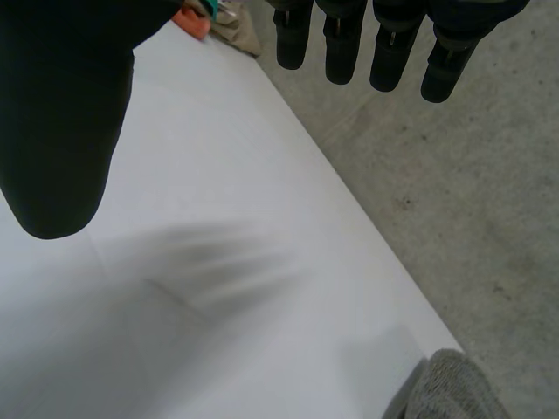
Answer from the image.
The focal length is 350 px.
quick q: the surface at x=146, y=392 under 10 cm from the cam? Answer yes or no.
no

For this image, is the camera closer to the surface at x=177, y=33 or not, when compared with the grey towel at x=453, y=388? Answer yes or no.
no

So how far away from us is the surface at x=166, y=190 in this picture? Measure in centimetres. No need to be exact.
29

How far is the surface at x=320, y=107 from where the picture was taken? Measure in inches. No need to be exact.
29

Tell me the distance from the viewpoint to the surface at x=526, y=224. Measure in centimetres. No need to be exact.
54

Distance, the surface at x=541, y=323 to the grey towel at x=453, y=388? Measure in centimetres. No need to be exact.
34

